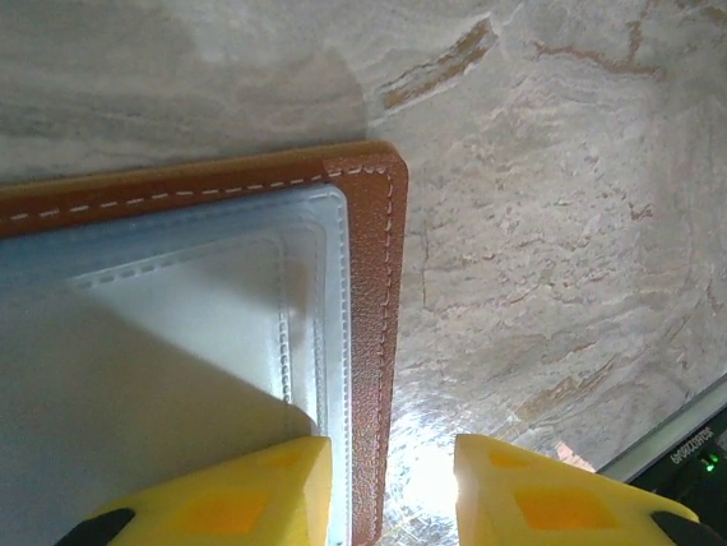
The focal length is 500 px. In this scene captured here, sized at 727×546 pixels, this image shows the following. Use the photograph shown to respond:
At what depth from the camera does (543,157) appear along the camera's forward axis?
10.7cm

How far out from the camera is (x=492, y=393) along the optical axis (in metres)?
0.144

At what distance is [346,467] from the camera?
11.2cm

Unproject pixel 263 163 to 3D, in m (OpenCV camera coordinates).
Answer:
(-0.014, -0.015, 0.071)

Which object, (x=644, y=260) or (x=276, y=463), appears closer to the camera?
(x=276, y=463)

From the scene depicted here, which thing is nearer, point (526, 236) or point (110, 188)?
point (110, 188)

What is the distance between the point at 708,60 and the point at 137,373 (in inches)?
5.80

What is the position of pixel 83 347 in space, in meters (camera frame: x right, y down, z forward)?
(-0.038, 0.010, 0.069)

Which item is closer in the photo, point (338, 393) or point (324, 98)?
point (324, 98)

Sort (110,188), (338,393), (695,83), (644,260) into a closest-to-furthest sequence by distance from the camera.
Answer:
1. (110,188)
2. (338,393)
3. (695,83)
4. (644,260)

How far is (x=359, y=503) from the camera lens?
12.2 cm

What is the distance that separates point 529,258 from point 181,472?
8.9 cm

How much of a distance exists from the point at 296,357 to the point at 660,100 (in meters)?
0.107

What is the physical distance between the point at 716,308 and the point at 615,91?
0.162 meters

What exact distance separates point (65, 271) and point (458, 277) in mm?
75

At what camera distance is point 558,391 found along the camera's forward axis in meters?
0.167

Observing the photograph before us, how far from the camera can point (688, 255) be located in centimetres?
17.4

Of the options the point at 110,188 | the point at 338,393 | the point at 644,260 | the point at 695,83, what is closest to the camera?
the point at 110,188

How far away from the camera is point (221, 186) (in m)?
0.069

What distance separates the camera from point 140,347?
0.073m

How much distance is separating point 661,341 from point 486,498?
0.171 metres

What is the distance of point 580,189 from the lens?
0.120 meters

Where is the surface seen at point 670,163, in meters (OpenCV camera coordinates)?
(0.086, -0.031, 0.137)
